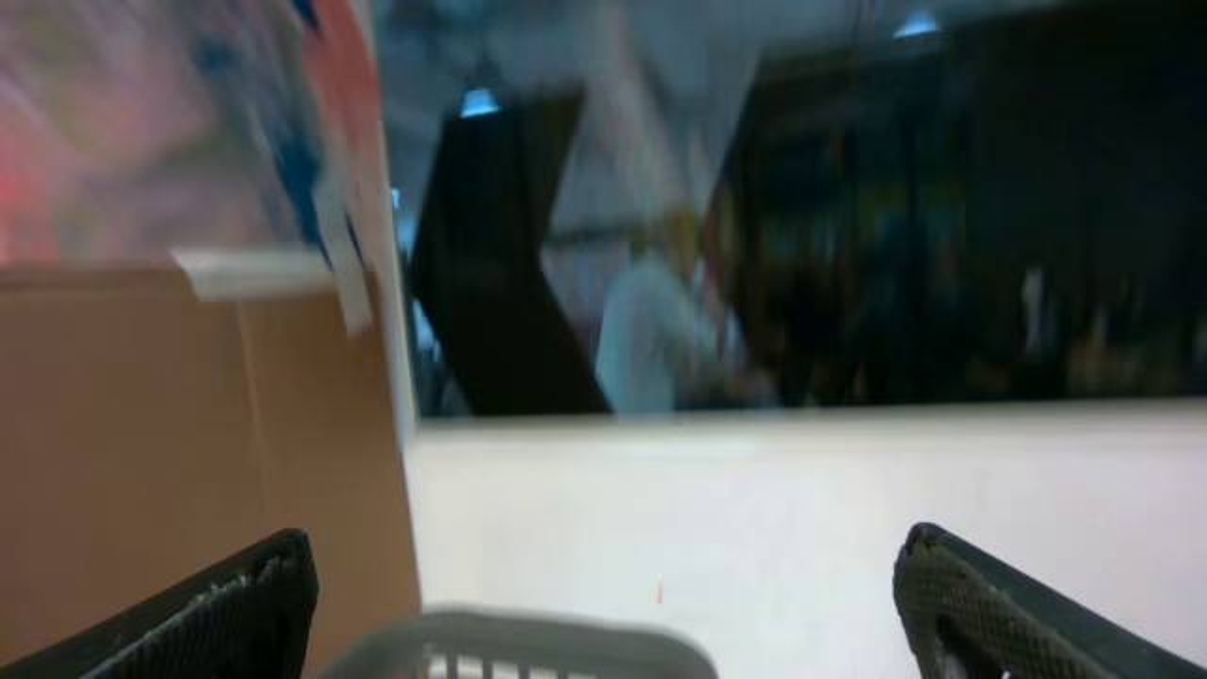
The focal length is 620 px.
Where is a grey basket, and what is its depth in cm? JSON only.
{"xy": [459, 644], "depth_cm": 51.9}
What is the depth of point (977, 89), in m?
0.616
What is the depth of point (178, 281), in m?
0.547
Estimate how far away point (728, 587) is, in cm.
72.3
